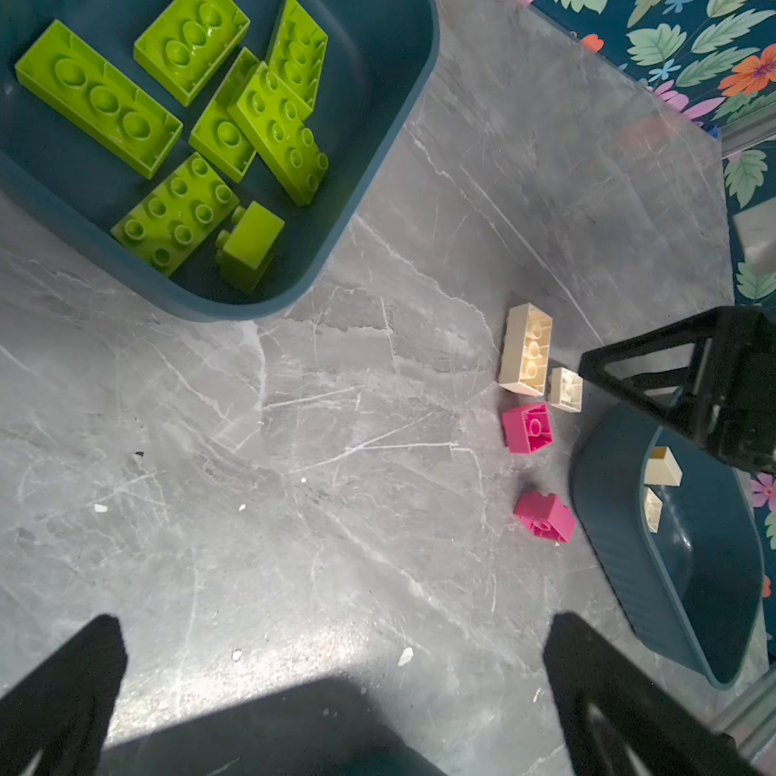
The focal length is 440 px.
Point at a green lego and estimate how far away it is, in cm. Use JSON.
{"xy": [64, 72], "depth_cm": 20.2}
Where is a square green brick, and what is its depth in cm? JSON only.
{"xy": [245, 245], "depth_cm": 21.8}
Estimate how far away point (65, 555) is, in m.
0.20
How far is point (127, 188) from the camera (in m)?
0.22
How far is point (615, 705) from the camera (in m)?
0.07
